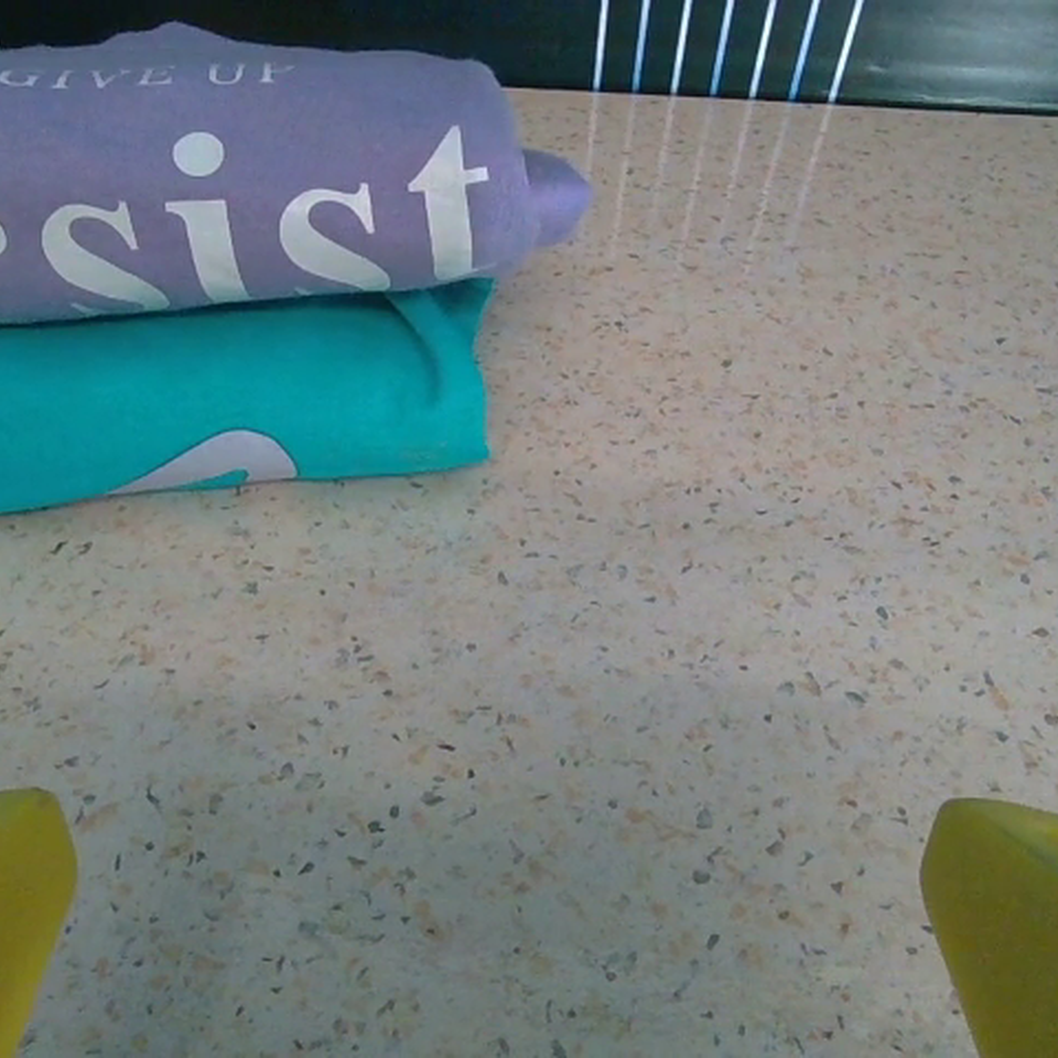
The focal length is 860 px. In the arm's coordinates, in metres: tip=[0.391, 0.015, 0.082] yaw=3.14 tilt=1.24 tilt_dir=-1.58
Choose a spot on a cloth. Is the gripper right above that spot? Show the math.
Cloth: pixel (1, 419)
Where the gripper would land: (483, 1018)
Error right in the picture ~ -0.111 m
Error up in the picture ~ 0.111 m
Picture right, in the arm's axes = (cos(yaw), sin(yaw)) = (cos(3.14), sin(3.14)) = (-1.000, 0.002)
Picture up, in the arm's axes = (-sin(yaw), cos(yaw)) = (-0.002, -1.000)
Move = error right * picture right + error up * picture up = -0.111 * (-1.000, 0.002) + 0.111 * (-0.002, -1.000) = (0.111, -0.111) m
Goal = tip + move = (0.391, 0.015) + (0.111, -0.111) = (0.502, -0.096) m
Distance to move = sqrt(0.111**2 + (-0.111)**2) = 0.157 m
Lined up (within 0.02 m)? 0.157 >= 0.02, so no
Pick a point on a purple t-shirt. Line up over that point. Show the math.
Purple t-shirt: pixel (170, 166)
Where the gripper would land: (483, 1018)
Error right in the picture ~ -0.067 m
Error up in the picture ~ 0.133 m
Picture right, in the arm's axes = (cos(yaw), sin(yaw)) = (cos(3.14), sin(3.14)) = (-1.000, 0.002)
Picture up, in the arm's axes = (-sin(yaw), cos(yaw)) = (-0.002, -1.000)
Move = error right * picture right + error up * picture up = -0.067 * (-1.000, 0.002) + 0.133 * (-0.002, -1.000) = (0.067, -0.133) m
Goal = tip + move = (0.391, 0.015) + (0.067, -0.133) = (0.458, -0.118) m
Distance to move = sqrt(0.067**2 + (-0.133)**2) = 0.149 m
Lined up before moving (within 0.02 m)? 0.149 >= 0.02, so no
